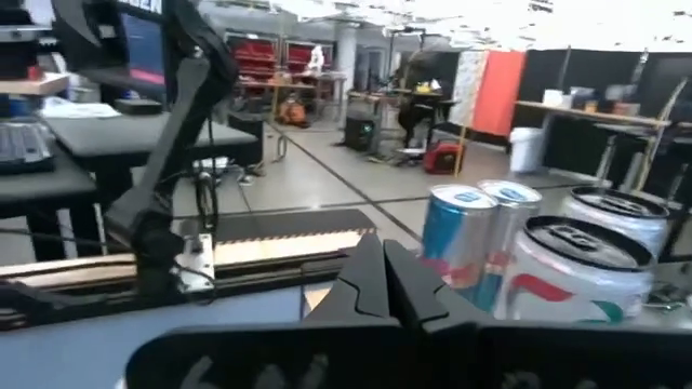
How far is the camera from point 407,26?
4.608m

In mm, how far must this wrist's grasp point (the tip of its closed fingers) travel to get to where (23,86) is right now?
343

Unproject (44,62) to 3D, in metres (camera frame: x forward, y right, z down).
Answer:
(0.290, -0.255, -0.113)

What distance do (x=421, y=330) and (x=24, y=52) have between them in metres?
0.369

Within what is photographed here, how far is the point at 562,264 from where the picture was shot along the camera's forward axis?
17.9 cm

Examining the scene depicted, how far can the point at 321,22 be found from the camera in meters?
4.639

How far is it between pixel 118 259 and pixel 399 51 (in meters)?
4.738

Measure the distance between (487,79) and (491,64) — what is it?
196 mm

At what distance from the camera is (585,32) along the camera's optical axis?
412.9 centimetres

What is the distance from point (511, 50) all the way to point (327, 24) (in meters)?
2.452

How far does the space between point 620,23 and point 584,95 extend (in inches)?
33.50

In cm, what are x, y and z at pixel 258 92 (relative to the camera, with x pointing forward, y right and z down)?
(484.0, -126.3, -145.1)

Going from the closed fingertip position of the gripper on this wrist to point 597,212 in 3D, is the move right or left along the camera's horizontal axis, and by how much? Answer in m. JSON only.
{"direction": "right", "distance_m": 0.135}

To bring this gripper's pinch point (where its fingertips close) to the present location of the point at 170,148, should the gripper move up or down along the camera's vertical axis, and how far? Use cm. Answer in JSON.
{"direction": "up", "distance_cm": 8.8}

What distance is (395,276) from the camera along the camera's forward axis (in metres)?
0.081

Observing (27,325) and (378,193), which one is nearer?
(27,325)

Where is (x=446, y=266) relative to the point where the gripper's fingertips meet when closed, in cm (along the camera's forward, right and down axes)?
(15.9, 6.3, 3.4)

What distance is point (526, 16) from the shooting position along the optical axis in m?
4.367

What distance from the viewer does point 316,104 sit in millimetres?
5040

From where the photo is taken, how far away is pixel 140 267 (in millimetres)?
526

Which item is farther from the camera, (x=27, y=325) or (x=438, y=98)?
(x=438, y=98)

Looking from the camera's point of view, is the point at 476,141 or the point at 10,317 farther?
the point at 476,141

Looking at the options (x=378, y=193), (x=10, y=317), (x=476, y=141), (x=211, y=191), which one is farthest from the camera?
(x=476, y=141)

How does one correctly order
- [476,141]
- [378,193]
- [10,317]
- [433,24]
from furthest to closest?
1. [476,141]
2. [433,24]
3. [378,193]
4. [10,317]

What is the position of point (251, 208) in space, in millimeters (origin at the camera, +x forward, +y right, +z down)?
(2970, -837, 92)

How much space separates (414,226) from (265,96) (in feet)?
10.098

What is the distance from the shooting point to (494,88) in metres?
4.701
